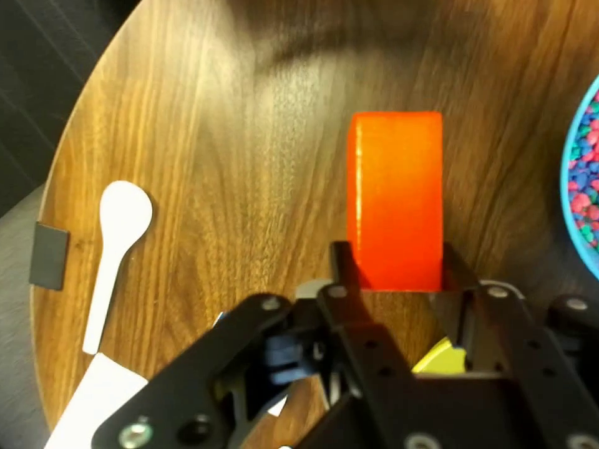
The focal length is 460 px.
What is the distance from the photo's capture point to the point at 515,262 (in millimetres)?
324

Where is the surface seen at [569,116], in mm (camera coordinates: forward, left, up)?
(301, -179, 72)

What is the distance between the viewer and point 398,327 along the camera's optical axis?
0.342 metres

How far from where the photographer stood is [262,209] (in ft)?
1.096

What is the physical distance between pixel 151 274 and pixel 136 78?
5.65 inches

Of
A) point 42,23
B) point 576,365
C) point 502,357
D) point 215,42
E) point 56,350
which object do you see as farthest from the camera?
point 42,23

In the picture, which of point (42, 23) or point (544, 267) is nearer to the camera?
point (544, 267)

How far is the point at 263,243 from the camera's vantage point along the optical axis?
1.113 ft

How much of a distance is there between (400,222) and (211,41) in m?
0.223

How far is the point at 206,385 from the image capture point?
9.1cm

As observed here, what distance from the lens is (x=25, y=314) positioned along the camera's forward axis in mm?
1070

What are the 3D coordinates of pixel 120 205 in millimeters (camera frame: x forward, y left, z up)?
(335, 130, 14)

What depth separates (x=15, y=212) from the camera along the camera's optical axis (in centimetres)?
107.7

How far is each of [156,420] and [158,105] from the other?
11.09 inches

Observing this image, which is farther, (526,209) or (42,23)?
(42,23)

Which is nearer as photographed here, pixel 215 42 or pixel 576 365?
pixel 576 365

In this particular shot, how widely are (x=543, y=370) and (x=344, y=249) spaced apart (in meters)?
0.080

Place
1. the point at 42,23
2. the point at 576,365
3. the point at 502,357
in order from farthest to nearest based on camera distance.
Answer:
the point at 42,23, the point at 576,365, the point at 502,357

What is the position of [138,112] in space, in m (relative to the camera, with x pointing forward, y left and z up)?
(0.329, 0.114, 0.080)

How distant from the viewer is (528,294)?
1.077 feet

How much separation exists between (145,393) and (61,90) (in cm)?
147.2

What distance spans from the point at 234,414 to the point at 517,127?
283 mm

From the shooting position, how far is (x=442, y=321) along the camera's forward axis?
0.505 feet
